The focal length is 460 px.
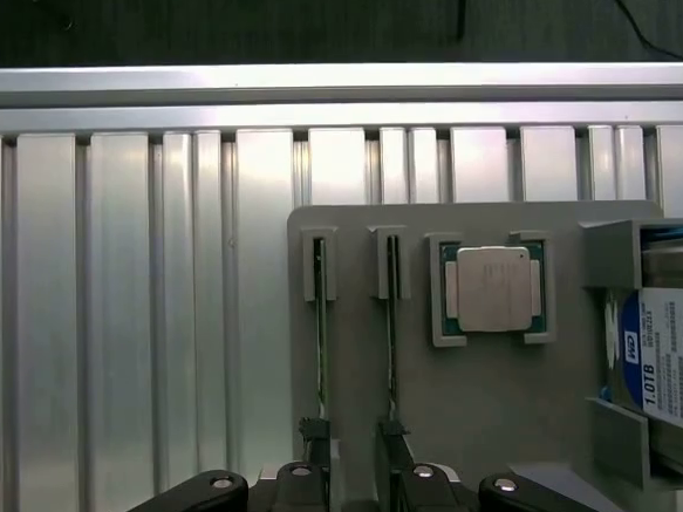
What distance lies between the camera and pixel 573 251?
0.25 metres

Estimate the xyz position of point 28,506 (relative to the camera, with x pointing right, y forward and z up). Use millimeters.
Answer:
(-167, 238, -134)

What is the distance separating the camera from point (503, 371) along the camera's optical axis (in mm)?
247

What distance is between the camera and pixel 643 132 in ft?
0.89

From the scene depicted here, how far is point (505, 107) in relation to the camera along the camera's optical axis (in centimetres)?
26.4

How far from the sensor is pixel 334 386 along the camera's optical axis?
241mm

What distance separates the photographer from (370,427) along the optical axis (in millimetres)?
241

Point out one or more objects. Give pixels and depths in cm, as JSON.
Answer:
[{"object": "square processor chip", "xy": [494, 287], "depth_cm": 23.5}, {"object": "hard drive", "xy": [674, 368], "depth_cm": 19.9}, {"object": "grey holder", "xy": [484, 434], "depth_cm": 24.5}]

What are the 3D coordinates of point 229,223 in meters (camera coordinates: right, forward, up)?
(-0.062, 0.254, 0.018)

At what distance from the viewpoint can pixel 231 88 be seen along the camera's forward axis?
0.840 feet

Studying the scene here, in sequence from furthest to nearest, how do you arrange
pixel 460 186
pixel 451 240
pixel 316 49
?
pixel 316 49 → pixel 460 186 → pixel 451 240

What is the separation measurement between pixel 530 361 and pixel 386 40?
1.07 m

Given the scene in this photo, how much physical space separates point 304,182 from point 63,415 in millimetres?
182

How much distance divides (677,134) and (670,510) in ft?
0.69

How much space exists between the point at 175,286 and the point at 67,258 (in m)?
0.06

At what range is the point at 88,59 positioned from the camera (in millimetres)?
1079

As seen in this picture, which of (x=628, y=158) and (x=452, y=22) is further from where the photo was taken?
(x=452, y=22)

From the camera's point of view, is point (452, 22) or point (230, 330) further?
point (452, 22)
